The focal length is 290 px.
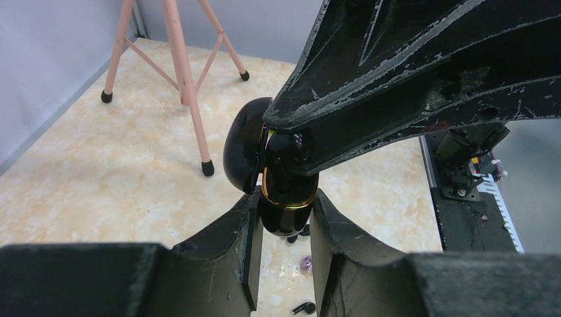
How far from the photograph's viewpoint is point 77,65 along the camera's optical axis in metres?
0.605

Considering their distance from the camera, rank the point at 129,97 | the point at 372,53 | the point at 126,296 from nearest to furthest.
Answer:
1. the point at 126,296
2. the point at 372,53
3. the point at 129,97

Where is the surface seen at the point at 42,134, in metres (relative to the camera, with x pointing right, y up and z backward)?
(-0.435, 0.043, -0.507)

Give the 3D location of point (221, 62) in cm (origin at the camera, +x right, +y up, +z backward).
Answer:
(-15.6, 23.8, -70.5)

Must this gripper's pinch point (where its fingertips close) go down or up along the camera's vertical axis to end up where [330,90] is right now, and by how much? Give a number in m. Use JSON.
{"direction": "up", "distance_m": 0.041}

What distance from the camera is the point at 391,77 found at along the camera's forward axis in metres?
0.089

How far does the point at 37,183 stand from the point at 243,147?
506 mm

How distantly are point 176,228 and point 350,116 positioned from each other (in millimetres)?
387

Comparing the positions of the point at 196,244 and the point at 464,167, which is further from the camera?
the point at 464,167

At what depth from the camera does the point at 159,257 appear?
0.118 ft

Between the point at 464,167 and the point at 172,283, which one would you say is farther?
the point at 464,167

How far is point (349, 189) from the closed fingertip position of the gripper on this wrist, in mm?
369

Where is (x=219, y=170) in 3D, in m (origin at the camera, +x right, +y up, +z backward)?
(-0.114, -0.021, -0.496)

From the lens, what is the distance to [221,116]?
1.909 feet

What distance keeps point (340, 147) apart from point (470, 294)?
0.247 feet

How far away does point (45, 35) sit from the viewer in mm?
526

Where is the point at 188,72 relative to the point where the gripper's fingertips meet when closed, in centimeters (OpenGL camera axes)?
(-14.0, 14.4, -26.5)

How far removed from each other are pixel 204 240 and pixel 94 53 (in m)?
0.750

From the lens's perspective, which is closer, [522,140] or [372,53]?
[372,53]

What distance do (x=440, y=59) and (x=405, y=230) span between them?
0.422m

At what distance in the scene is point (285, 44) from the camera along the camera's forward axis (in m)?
0.749

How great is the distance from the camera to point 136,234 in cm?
40.9

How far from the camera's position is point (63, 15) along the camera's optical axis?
0.554 meters

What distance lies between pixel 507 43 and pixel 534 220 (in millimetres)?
557

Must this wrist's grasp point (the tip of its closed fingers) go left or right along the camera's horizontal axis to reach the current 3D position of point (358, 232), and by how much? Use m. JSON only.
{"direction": "right", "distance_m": 0.022}

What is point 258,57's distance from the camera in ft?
2.586

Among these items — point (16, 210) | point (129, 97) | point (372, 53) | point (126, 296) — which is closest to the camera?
point (126, 296)
